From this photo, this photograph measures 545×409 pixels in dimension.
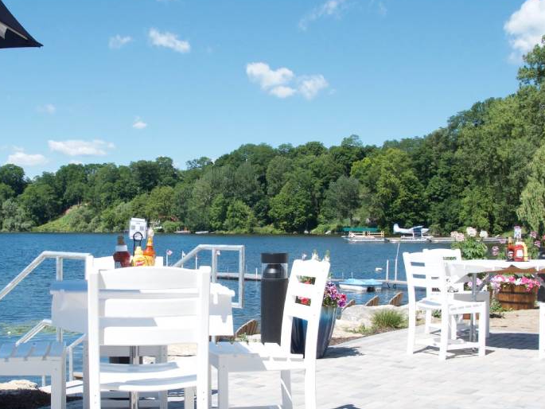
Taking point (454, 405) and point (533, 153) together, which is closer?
point (454, 405)

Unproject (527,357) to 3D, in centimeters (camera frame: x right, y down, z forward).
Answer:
(242, 146, 678)

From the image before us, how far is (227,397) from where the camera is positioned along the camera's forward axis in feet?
11.7

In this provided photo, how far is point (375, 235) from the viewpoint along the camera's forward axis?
78.5 m

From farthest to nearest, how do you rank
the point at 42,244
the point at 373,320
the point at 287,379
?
1. the point at 42,244
2. the point at 373,320
3. the point at 287,379

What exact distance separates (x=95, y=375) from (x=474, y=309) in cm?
488

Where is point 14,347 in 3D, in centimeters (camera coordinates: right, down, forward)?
(-141, 78, 360)

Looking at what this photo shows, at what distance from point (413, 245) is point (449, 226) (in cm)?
669

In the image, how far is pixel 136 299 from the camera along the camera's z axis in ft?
9.31

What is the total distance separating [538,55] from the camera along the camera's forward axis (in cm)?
4287

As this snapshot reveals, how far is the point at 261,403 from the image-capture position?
15.4ft

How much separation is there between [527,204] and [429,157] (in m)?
51.4

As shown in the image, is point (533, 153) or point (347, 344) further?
point (533, 153)

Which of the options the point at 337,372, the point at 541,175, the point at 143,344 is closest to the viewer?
the point at 143,344

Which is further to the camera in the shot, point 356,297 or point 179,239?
point 179,239

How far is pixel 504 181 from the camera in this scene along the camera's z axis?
44.4 meters

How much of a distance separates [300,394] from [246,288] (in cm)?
2154

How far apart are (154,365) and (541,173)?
30.3 m

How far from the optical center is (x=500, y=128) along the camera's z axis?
44.0 metres

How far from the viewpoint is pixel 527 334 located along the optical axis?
8410 mm

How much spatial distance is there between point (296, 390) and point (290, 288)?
1356 mm

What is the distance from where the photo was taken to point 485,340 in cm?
744

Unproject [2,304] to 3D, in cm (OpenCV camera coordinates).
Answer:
(-918, 341, 2242)
